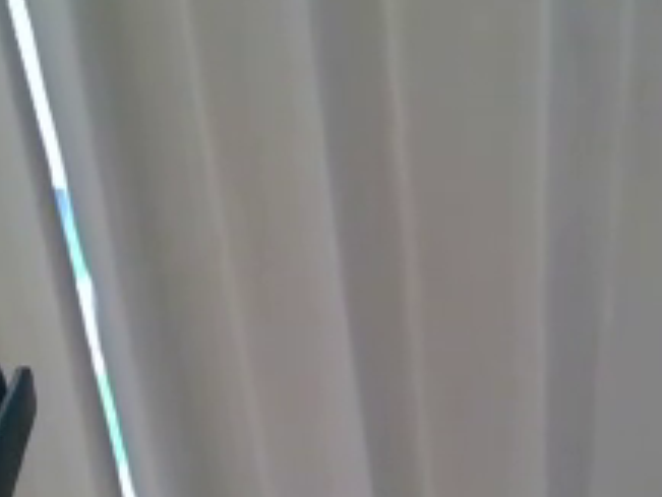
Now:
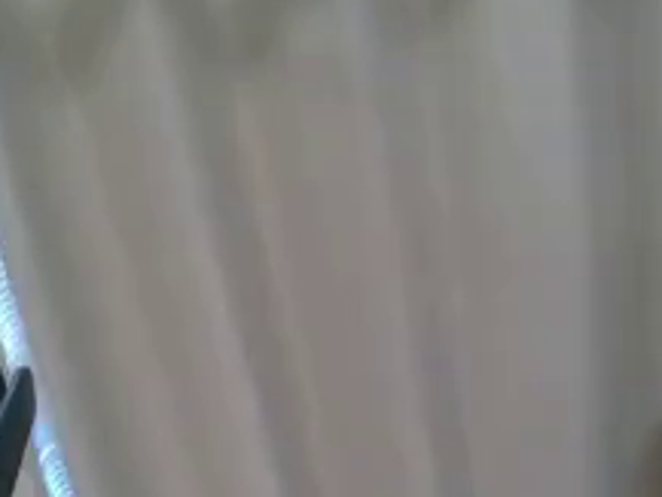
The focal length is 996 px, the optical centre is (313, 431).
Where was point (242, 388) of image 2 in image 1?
[332, 274]
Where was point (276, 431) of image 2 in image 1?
[366, 330]
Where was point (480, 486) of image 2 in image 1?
[602, 427]
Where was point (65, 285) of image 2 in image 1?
[129, 116]
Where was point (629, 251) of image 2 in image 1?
out of view
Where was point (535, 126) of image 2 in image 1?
out of view
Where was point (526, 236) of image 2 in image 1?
out of view
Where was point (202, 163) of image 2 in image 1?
out of view
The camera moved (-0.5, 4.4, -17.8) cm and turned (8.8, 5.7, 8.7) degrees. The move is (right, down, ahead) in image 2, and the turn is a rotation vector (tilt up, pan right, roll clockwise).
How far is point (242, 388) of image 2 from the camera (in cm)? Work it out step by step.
In image 1: (332, 274)
Lens distortion: small
Corrected for the turn = (332, 274) rotated by (-8.8, -5.7, -8.7) degrees = (221, 434)
Shift in y = 434 − 388 = 46 px
Pixels from centre = 434 − 431 = 3 px
Depth = (focal length × move down − pixels from centre × move ahead) / shift = (996 × 4.4 − 3 × (-17.8)) / 46 = (4382.4 − (-53.4)) / 46 = 4435.8 / 46 = 96.4 cm
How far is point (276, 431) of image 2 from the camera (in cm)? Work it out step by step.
In image 1: (366, 330)
Lens distortion: small
Corrected for the turn = (366, 330) rotated by (-8.8, -5.7, -8.7) degrees = (263, 484)
Shift in y = 484 − 431 = 53 px
Pixels from centre = 484 − 431 = 53 px
Depth = (focal length × move down − pixels from centre × move ahead) / shift = (996 × 4.4 − 53 × (-17.8)) / 53 = (4382.4 − (-943.4)) / 53 = 5325.8 / 53 = 100.5 cm
